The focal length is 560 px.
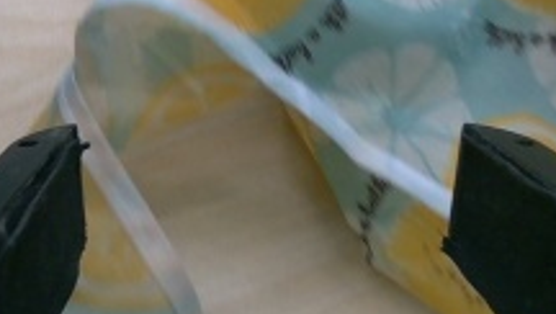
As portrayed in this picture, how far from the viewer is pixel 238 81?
0.150m

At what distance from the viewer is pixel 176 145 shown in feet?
0.611

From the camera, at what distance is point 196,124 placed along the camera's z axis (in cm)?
19.1

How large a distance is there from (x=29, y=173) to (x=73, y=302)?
0.057 m

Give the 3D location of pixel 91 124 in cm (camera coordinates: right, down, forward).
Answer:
(-4.6, -0.8, 13.3)

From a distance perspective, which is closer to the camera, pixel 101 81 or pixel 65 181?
pixel 65 181

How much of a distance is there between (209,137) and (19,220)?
121 mm

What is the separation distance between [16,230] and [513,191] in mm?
68

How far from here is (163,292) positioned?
5.06 inches

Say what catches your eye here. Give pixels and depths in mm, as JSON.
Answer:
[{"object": "white handle strap", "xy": [129, 196], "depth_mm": 130}]

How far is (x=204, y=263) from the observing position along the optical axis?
0.170 meters

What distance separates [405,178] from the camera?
0.461 feet

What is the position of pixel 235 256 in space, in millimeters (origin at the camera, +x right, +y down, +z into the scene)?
(-13, 30, 173)

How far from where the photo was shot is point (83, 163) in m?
0.130

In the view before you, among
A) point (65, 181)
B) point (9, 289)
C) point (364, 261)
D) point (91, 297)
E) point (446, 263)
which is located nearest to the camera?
point (9, 289)

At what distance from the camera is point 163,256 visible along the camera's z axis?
130 mm

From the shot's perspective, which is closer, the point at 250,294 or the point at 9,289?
the point at 9,289

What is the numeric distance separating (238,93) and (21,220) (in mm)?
90
